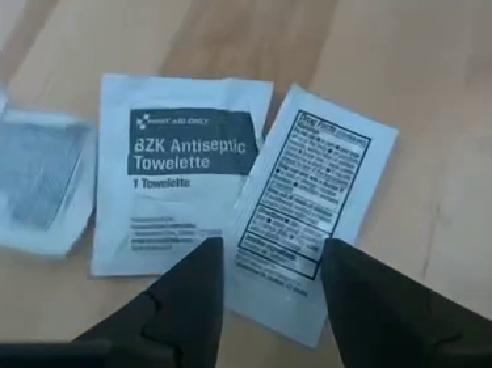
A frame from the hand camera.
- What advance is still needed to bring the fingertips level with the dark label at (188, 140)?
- Roughly 1.2cm ahead of the tips.
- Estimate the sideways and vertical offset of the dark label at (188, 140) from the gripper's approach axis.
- In the tool frame, pointing the fingers straight at the dark label at (188, 140) calls for a shift of 2.3cm to the left and 2.7cm up.
